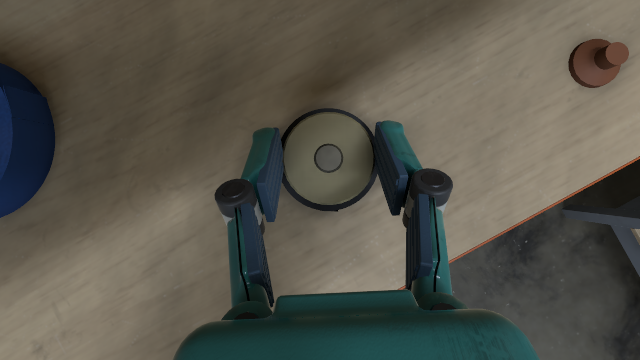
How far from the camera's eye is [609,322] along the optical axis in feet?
3.648

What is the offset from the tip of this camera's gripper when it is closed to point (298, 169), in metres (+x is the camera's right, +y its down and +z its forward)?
(-0.016, 0.006, 0.009)

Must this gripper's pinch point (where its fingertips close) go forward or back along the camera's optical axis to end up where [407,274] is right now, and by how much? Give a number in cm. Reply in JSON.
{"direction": "back", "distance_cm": 4.2}

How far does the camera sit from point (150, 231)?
0.595ft

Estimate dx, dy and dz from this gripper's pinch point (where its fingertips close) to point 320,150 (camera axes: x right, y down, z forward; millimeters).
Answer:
(-4, -5, 7)

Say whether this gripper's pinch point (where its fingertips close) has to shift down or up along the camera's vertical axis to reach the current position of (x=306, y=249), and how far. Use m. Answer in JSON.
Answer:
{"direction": "down", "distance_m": 0.058}

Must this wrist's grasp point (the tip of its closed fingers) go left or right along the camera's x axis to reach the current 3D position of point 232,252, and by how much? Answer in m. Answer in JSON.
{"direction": "left", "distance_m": 0.034}

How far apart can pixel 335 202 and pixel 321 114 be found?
0.159 feet

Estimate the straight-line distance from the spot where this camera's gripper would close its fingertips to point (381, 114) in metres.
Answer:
0.066

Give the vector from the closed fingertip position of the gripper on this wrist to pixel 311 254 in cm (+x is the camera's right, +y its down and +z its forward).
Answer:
(-1.0, 6.2, 4.4)

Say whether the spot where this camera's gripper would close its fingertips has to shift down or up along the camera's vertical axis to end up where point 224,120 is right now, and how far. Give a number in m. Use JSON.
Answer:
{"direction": "up", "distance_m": 0.029}

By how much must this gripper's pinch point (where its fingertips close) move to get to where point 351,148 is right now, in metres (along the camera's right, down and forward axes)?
(0.012, -0.006, 0.009)

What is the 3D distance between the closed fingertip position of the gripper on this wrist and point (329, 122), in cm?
2.2

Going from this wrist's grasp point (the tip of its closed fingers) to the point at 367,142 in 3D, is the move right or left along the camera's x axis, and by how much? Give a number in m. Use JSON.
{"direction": "right", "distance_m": 0.021}

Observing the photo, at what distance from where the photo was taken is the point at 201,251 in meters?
0.181

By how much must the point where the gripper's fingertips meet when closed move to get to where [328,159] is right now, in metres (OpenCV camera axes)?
(0.000, 0.000, 0.007)

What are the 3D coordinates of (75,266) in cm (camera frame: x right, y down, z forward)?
(-16.7, 5.9, 18.2)

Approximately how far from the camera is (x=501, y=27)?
17.8 cm

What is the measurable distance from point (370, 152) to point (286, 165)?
46 mm

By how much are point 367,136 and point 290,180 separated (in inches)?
1.89
